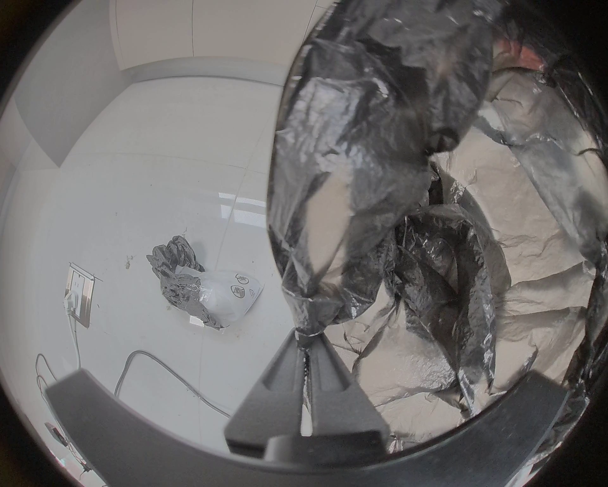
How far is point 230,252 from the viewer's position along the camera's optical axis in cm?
28.9

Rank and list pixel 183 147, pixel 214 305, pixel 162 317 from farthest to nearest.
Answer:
1. pixel 183 147
2. pixel 162 317
3. pixel 214 305

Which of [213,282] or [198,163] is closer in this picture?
[213,282]

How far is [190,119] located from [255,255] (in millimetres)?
453

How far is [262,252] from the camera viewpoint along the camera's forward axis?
305 millimetres

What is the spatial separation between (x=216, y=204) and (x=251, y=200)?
7.2 centimetres

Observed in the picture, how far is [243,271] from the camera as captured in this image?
28.6cm

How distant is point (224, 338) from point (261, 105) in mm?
641

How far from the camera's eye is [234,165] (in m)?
0.340

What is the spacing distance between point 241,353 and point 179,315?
0.129 meters

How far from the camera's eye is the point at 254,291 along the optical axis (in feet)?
0.834

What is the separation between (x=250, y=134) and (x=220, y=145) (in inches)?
3.34

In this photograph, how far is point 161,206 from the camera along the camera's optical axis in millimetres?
270

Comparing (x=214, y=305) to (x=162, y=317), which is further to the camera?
(x=162, y=317)

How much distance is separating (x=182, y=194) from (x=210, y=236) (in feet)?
0.395

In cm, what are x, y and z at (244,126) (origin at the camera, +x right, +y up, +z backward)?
(-16.2, 32.4, -38.1)

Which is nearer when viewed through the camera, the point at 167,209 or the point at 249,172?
the point at 167,209

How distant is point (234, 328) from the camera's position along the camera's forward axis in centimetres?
25.4

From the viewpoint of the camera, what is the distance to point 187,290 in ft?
0.594

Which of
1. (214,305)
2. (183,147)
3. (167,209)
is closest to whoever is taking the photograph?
(214,305)

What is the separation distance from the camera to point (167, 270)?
0.183 meters

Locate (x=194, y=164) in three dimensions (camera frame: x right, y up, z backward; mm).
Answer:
(-251, 183, -314)

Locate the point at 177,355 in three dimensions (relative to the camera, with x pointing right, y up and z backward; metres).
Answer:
(-0.223, -0.198, -0.208)
